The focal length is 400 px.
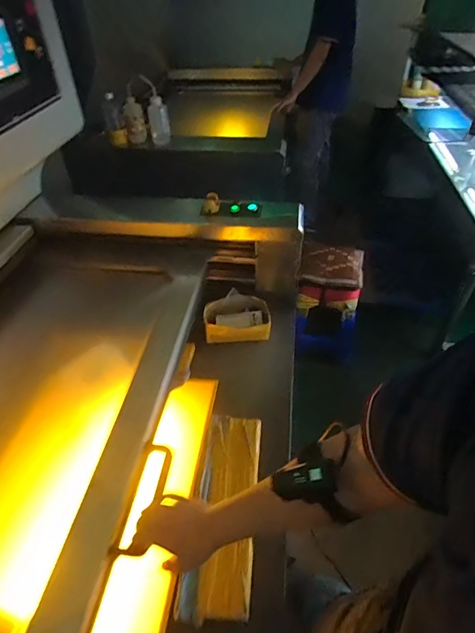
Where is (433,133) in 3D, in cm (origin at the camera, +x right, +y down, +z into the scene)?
(120.5, -112.1, 242.8)

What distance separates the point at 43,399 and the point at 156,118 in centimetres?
119.8

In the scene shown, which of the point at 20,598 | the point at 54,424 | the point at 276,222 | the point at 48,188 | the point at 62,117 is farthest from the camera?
the point at 48,188

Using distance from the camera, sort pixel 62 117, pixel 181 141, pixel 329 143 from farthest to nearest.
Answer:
pixel 329 143 > pixel 181 141 > pixel 62 117

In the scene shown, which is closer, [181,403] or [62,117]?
[181,403]

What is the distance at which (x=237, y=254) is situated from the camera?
1.215 metres

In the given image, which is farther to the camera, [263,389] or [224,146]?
[224,146]

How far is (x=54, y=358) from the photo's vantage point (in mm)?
1012

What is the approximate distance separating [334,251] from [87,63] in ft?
4.224

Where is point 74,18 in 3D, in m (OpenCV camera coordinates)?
(-0.556, -1.019, 1.351)

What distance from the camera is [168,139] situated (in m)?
1.687

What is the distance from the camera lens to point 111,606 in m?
0.970

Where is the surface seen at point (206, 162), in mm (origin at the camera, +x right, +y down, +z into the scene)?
(-142, -697, 1795)

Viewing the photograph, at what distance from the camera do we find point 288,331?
1.396 meters

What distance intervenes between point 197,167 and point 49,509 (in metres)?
1.491

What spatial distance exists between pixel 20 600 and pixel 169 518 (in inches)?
15.49

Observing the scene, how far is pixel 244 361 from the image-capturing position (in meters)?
1.218

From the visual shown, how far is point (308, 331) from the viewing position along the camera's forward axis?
204.6 centimetres

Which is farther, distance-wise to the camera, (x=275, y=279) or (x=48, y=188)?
(x=48, y=188)

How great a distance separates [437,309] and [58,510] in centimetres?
185.2

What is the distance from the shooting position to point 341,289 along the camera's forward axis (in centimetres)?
186.6

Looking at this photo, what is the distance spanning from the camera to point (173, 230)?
1168mm

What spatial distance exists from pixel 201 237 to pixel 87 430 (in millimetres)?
615
